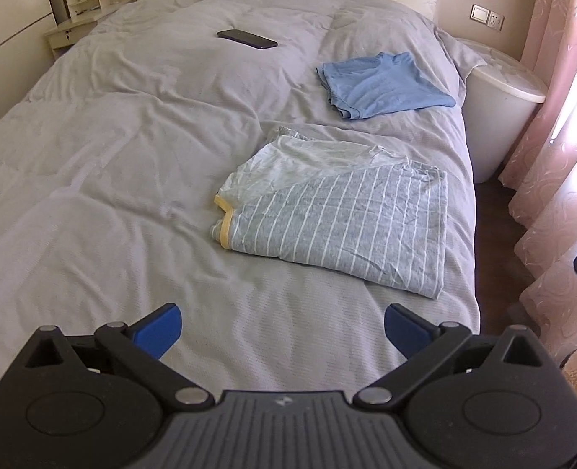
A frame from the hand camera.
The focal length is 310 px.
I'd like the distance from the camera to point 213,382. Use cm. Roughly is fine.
About 31 centimeters

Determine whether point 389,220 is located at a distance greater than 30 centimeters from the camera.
Yes

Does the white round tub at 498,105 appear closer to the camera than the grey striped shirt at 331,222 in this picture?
No

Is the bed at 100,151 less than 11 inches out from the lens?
No

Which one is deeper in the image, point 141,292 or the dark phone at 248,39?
The dark phone at 248,39

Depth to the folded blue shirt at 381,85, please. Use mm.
About 648 millimeters

